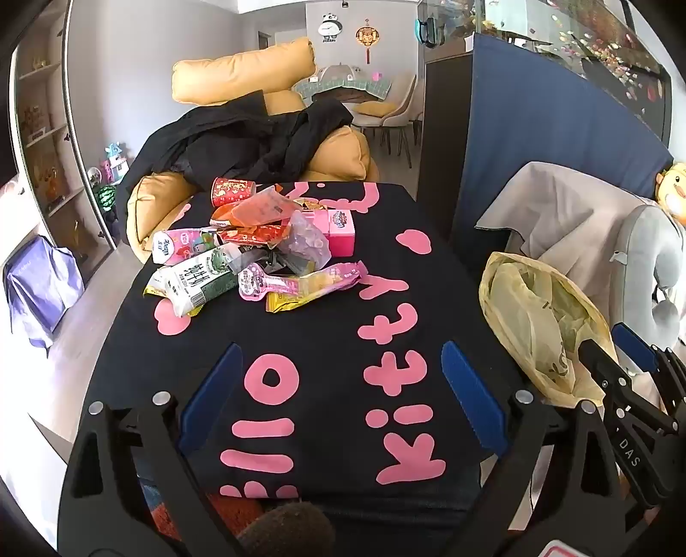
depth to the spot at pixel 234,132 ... 644 millimetres
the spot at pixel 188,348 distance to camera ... 265 millimetres
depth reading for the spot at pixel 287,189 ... 591 millimetres
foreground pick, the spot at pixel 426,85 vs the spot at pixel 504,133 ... The spot at pixel 504,133
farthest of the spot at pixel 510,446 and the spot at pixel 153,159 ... The spot at pixel 153,159
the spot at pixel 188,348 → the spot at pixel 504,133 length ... 694 millimetres
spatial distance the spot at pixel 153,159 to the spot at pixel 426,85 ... 928 millimetres
